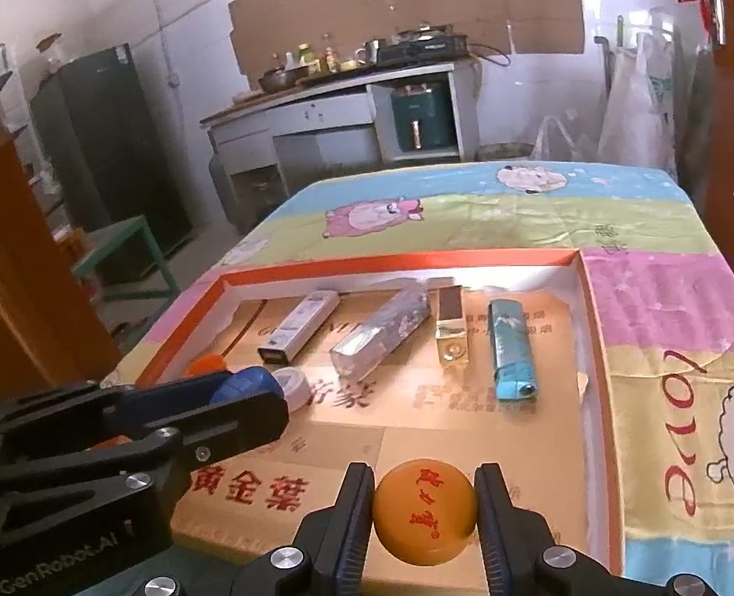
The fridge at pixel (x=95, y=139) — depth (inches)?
81.0 in
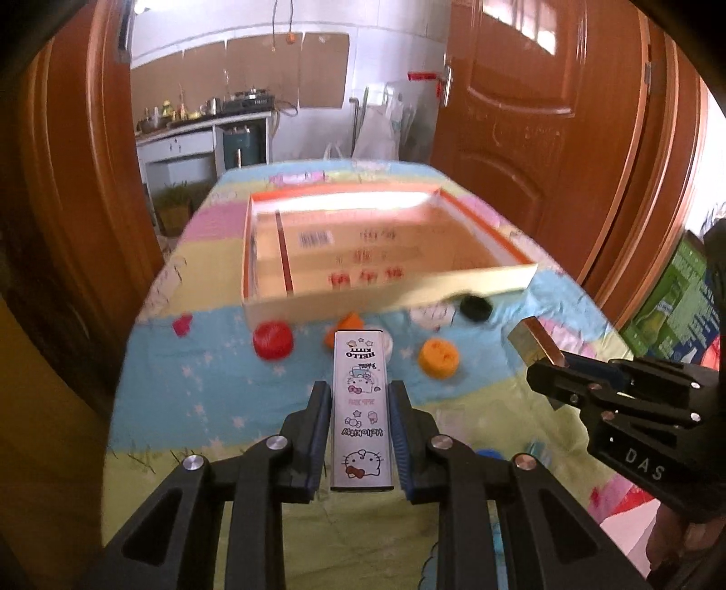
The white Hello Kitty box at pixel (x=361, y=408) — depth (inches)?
4.5 in
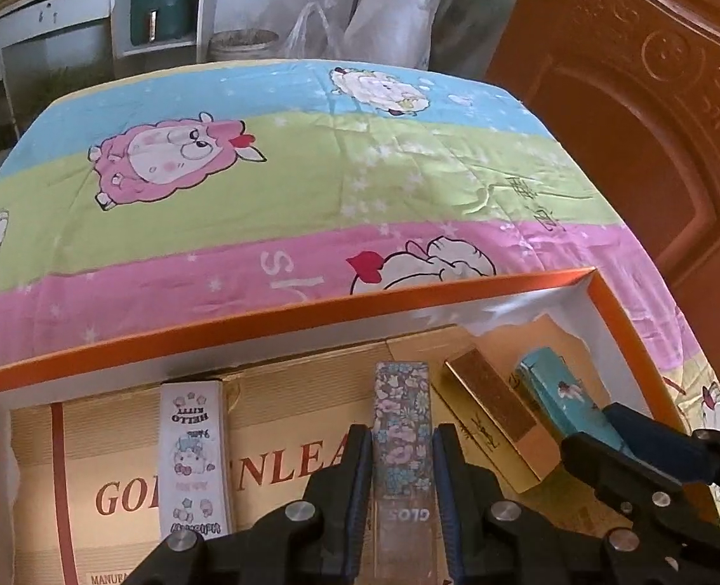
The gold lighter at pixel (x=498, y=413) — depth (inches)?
5.1 in
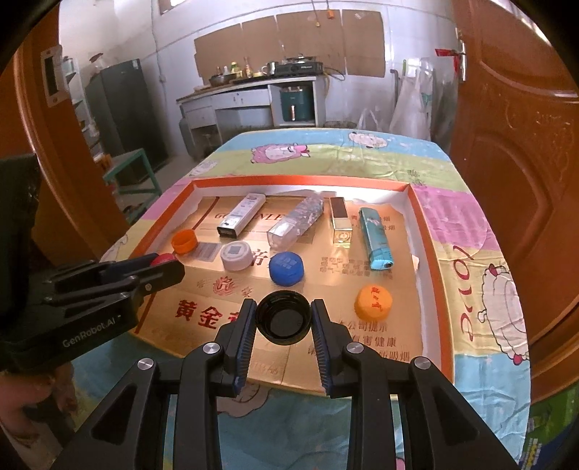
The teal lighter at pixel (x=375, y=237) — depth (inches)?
7.9 in
